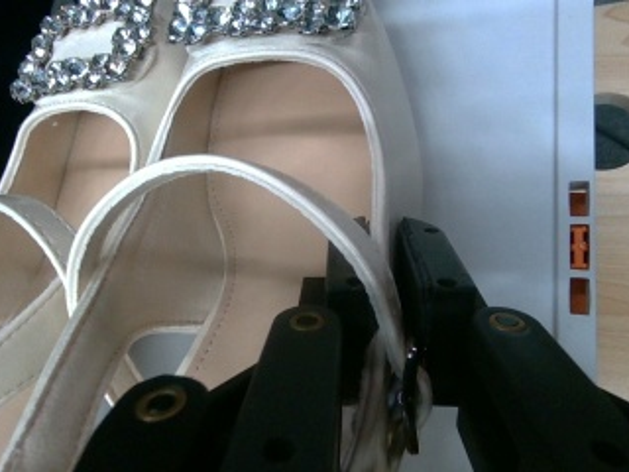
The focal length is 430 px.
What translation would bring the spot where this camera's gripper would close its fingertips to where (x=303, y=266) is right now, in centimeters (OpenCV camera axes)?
(-1.9, 0.3, 2.4)

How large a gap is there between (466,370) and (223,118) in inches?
5.00

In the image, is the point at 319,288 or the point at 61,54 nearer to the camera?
the point at 319,288

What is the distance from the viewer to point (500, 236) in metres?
0.125

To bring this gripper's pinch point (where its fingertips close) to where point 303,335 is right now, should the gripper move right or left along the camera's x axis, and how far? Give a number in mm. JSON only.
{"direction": "left", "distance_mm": 17}

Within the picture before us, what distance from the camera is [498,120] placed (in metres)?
0.128

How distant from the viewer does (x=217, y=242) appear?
6.04 inches

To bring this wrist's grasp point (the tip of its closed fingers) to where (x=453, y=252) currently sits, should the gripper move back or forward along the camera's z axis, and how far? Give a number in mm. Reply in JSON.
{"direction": "back", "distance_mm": 26}

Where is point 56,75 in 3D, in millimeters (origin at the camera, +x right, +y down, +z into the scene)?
(-83, -52, 142)

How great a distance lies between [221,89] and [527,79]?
0.342 feet

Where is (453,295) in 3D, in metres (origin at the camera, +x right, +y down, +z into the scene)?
(0.024, 0.010, 0.073)

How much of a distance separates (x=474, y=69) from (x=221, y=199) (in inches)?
3.81

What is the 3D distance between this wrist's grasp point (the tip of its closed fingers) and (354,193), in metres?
0.026

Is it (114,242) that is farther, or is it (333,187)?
(333,187)

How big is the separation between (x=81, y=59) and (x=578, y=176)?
0.483 feet

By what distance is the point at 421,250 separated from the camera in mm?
86

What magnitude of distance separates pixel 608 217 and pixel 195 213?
0.246m

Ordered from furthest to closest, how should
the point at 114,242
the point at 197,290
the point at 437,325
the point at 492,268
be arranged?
the point at 197,290 → the point at 492,268 → the point at 114,242 → the point at 437,325

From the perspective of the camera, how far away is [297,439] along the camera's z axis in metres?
0.050

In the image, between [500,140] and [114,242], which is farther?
[500,140]

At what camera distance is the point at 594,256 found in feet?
0.368

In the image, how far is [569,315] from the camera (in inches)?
4.47

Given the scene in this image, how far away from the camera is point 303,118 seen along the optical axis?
144 millimetres

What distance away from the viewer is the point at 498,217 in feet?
0.411

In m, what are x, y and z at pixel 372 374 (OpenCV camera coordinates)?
(0.011, 0.026, 0.080)

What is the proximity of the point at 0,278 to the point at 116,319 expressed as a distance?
0.247ft

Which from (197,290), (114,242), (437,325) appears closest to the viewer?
(437,325)
